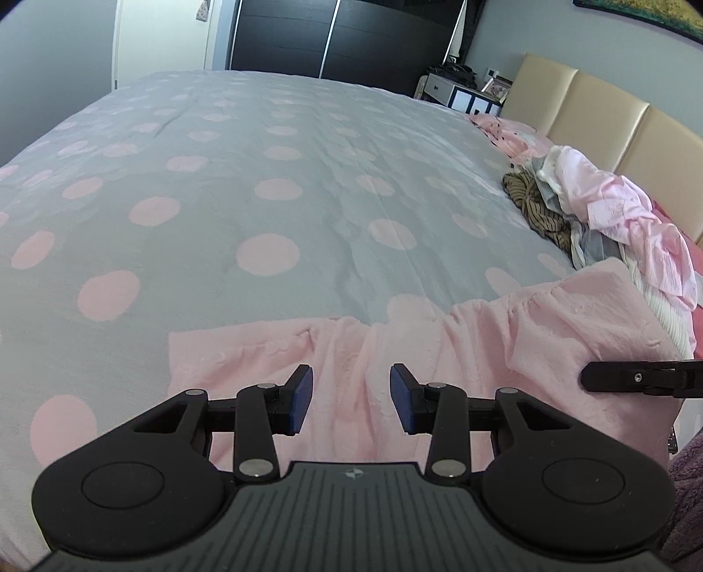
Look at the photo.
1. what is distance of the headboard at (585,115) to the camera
Approximately 39.1 in.
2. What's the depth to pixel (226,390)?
Approximately 8.1 in.
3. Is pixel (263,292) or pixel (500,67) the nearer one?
Pixel (263,292).
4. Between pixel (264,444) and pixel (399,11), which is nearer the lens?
Pixel (264,444).
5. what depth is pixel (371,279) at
Approximately 13.8 in.
